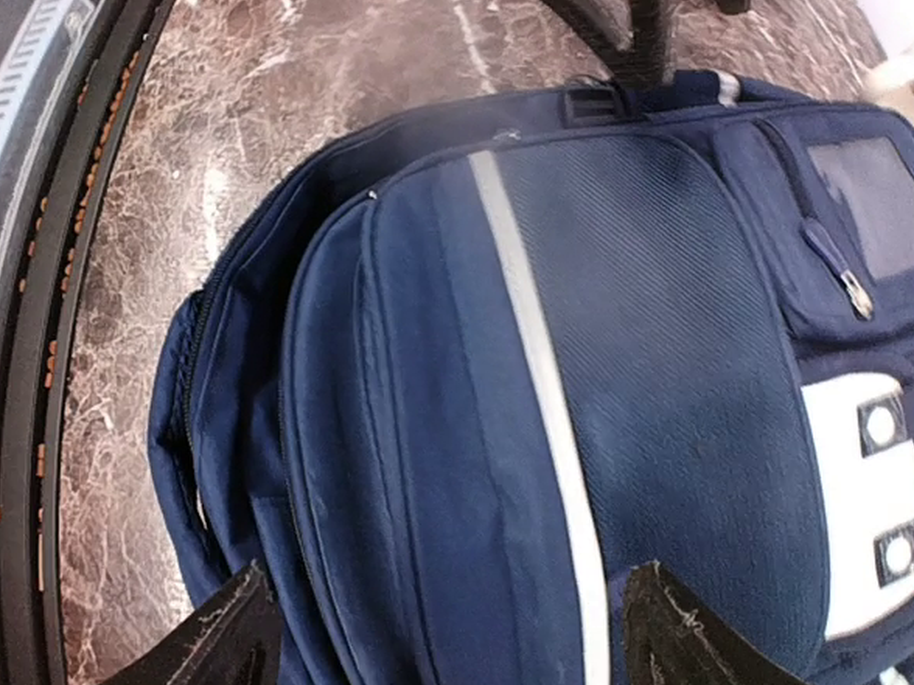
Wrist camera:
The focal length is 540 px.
how far forward along the gripper's pointing direction is the zip located at (x=815, y=235) relative to the finger tips
I need it in cm.

13.8

Please give the horizontal and the vertical move that line up the jaws with the zip located at (x=815, y=235). I need it in cm. Positive means right and up.

16.4, 3.9

What's the horizontal offset of the navy fabric located at (x=345, y=437) from the tool tip in this view? I need it in cm. Use signs: + is right.

-3.5

The navy fabric located at (x=345, y=437) — how far ahead of the fingertips along the approach axis? I need it in cm.

7.5

